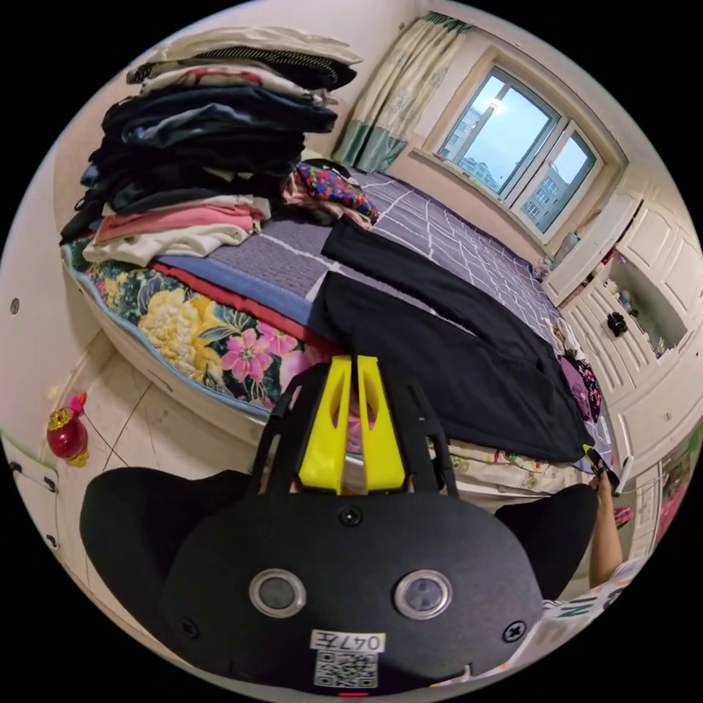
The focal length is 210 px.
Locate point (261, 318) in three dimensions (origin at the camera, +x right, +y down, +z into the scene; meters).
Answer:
(-0.117, -0.051, 0.244)

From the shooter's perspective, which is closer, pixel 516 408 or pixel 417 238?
pixel 516 408

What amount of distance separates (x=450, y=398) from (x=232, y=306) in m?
0.34

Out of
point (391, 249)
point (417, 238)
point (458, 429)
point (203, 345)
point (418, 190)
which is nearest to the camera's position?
point (203, 345)

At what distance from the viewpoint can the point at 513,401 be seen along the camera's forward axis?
0.36 metres

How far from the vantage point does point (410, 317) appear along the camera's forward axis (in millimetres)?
343

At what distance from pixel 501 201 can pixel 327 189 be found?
2.63 metres

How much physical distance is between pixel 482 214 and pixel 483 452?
2.55 metres

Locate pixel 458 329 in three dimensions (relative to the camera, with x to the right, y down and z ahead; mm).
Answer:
(218, -59, 394)

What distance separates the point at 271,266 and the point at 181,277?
14.1 centimetres

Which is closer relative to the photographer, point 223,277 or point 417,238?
point 223,277

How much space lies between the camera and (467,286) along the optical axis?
1.891ft

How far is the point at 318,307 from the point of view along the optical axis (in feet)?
0.91

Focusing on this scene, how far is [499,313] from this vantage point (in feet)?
2.03

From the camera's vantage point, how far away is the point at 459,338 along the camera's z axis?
0.38 m

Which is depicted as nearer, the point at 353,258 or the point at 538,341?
the point at 353,258

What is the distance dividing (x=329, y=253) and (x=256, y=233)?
0.496ft

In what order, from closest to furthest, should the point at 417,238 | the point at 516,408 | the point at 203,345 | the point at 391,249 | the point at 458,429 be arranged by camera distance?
the point at 203,345
the point at 458,429
the point at 516,408
the point at 391,249
the point at 417,238

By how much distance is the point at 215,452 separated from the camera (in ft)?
1.97

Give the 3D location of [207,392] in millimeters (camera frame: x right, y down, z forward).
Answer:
(-190, 45, 227)

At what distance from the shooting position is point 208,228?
24.1cm

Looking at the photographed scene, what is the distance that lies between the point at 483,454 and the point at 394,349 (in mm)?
239

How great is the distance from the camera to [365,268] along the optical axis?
38.7cm
